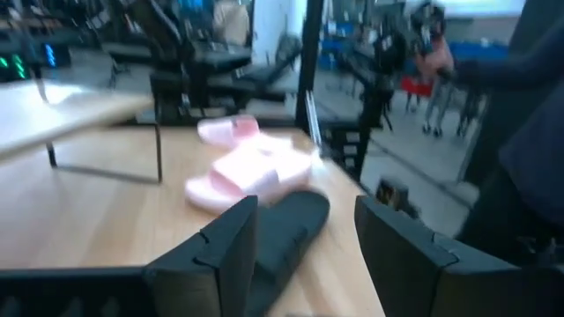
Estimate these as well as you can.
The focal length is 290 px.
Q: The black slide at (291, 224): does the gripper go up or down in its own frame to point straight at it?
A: down
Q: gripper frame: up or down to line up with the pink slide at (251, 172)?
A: down
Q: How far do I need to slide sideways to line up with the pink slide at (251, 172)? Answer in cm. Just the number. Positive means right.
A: -6.3
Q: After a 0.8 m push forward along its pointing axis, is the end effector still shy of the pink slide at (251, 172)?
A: nope
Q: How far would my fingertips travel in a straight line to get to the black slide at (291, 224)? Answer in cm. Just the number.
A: 21.3
